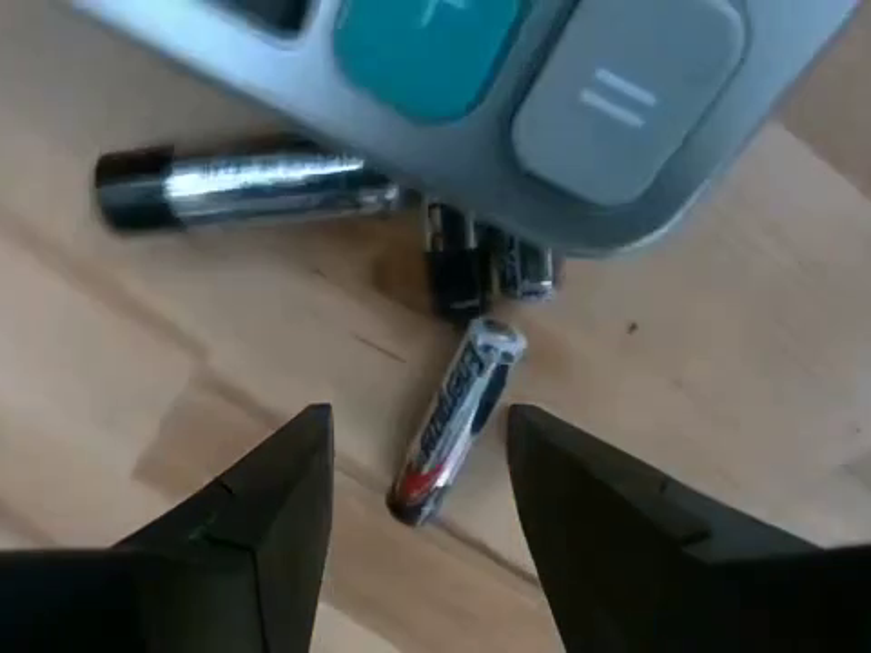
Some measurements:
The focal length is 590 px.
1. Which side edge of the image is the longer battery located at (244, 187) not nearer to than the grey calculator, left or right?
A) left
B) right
B)
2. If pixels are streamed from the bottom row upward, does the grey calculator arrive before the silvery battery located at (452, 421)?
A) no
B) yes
A)
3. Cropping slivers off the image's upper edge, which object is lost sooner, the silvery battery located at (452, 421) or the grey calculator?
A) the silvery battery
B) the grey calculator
B)
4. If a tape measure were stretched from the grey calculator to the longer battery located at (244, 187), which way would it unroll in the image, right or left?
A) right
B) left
B)
